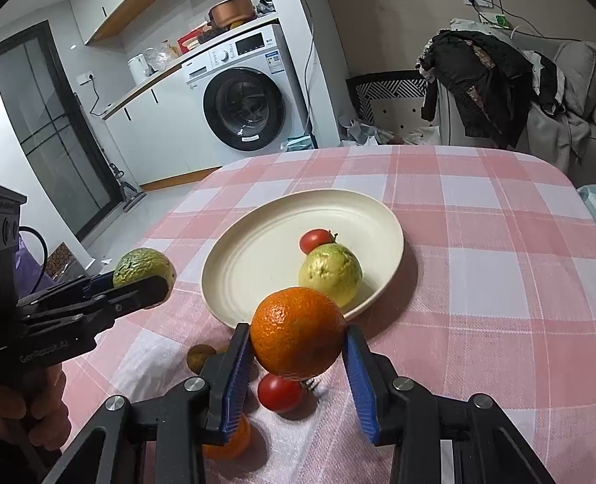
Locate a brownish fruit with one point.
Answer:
(201,356)

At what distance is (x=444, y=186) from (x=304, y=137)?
1009 millimetres

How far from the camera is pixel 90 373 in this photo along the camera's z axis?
0.227 meters

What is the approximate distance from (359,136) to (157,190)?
1848 millimetres

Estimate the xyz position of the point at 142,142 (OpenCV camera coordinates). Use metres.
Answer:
(-1.302, -0.869, 1.954)

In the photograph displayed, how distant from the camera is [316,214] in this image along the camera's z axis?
322 millimetres

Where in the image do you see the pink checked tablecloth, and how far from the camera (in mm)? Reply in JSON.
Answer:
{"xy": [486, 279], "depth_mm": 198}

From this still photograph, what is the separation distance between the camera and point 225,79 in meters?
1.221

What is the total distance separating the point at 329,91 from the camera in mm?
1217

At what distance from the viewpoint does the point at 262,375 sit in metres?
0.189

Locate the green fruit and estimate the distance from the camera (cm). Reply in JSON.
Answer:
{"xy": [144, 265], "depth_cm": 16.9}

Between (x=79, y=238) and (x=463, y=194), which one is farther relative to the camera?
(x=79, y=238)

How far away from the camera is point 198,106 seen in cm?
141.1

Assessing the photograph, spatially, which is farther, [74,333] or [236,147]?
[236,147]

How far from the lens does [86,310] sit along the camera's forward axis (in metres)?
0.118

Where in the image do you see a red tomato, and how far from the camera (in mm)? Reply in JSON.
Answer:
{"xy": [280, 393], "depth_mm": 153}

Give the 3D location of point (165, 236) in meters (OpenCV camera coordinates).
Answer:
(-0.218, -0.012, 0.414)

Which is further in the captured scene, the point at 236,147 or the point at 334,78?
the point at 236,147

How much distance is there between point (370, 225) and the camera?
0.910ft

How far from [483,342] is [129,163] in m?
2.825

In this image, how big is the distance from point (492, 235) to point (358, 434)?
230 millimetres
